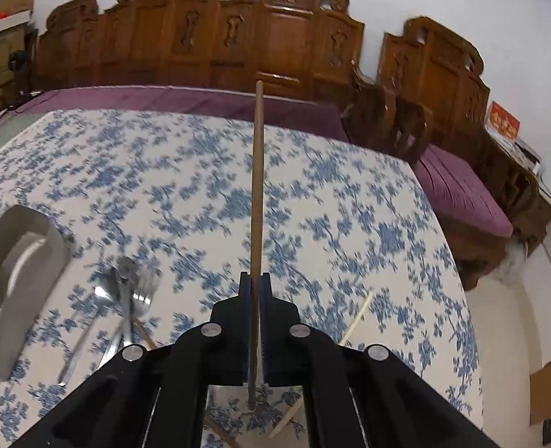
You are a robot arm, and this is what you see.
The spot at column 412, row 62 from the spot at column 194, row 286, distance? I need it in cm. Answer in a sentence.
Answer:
I get 130 centimetres.
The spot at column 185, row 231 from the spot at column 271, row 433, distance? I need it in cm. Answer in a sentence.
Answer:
I get 25 centimetres.
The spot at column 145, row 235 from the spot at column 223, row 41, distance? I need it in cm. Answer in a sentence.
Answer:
I get 108 centimetres.
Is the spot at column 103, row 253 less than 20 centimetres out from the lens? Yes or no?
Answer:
No.
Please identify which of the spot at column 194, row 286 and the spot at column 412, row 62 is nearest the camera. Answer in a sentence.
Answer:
The spot at column 194, row 286 is the nearer one.
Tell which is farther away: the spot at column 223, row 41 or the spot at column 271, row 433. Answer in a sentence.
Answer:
The spot at column 223, row 41 is further.
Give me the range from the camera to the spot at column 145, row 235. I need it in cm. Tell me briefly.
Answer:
Somewhere near 28 centimetres.
